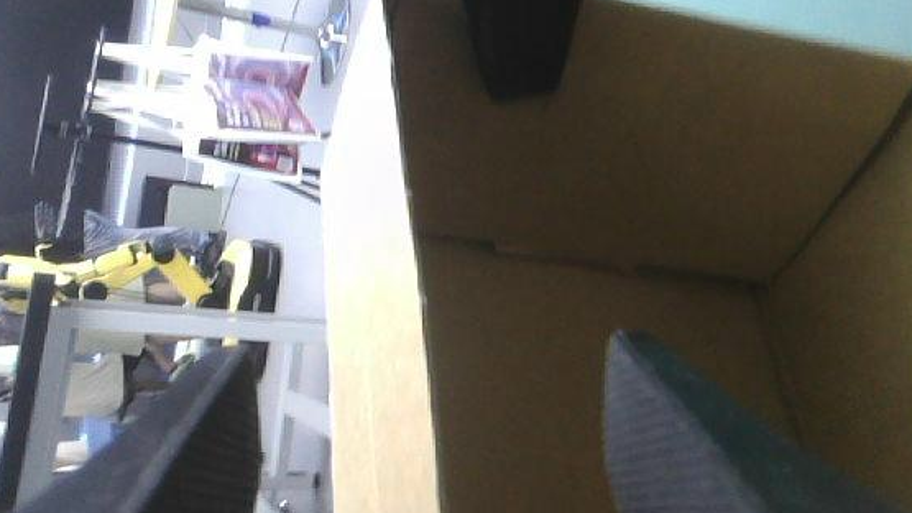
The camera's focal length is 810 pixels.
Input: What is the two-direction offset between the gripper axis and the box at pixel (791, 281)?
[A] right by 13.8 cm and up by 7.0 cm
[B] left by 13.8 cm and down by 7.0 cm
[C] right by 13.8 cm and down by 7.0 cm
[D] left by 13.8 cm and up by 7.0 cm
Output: C
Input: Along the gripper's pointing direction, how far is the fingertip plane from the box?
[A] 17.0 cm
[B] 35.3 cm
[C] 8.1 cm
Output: A
